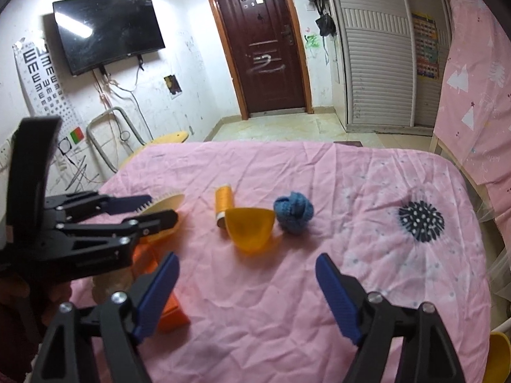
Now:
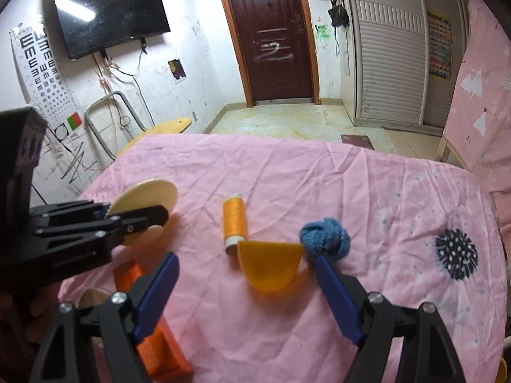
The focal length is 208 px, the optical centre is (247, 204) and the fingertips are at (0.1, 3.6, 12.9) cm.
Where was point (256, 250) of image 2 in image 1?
[237, 214]
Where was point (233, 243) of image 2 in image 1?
[222, 216]
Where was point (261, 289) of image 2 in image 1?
[245, 249]
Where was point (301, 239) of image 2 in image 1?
[274, 208]
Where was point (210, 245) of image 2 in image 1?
[205, 224]
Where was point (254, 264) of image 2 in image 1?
[236, 225]
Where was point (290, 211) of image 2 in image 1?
[269, 194]
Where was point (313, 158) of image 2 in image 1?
[290, 154]
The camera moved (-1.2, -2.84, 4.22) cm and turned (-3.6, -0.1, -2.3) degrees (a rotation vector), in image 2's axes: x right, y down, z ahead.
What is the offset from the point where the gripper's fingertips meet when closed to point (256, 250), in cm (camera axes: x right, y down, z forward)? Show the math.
In image 1: (237, 214)
Lens distortion: small
Corrected for the turn = (237, 214) rotated by (3.6, 0.1, 2.3) degrees = (237, 201)
Shift in y = 201 - 250 = -49 px
Pixels from centre = 201 - 204 = -3 px
Depth = (focal length * move down - pixels from centre * move ahead) / shift = (208 * (-2.84) - (-3) * 4.22) / (-49) = (-590.72 - (-12.66)) / (-49) = -578.06 / (-49) = 11.8 cm
Right of the camera = (x - centre x) * depth / focal length = (256 - 247) * 11.8 / 208 = 0.5 cm
Down from the camera = (y - centre y) * depth / focal length = (250 - 204) * 11.8 / 208 = 2.6 cm
From the fingertips = (right, down, depth) - fingertips = (0.5, 2.6, 11.8) - (0.1, 3.6, 12.9) = (0.4, -1.0, -1.1) cm
If I closed now, would that point be between the fingertips? maybe
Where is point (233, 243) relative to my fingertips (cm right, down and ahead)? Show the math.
In image 1: (222, 216)
Lens distortion: small
Corrected for the turn = (222, 216) rotated by (3.6, 0.1, 2.3) degrees = (222, 202)
Shift in y = 202 - 243 = -41 px
Pixels from centre = 202 - 204 = -2 px
Depth = (focal length * move down - pixels from centre * move ahead) / shift = (208 * (-2.84) - (-2) * 4.22) / (-41) = (-590.72 - (-8.44)) / (-41) = -582.28 / (-41) = 14.2 cm
Right of the camera = (x - centre x) * depth / focal length = (233 - 247) * 14.2 / 208 = -1.0 cm
Down from the camera = (y - centre y) * depth / focal length = (243 - 204) * 14.2 / 208 = 2.7 cm
From the fingertips = (right, down, depth) - fingertips = (-1.0, 2.7, 14.2) - (0.1, 3.6, 12.9) = (-1.1, -0.9, 1.3) cm
If I closed now, would that point be between the fingertips? maybe
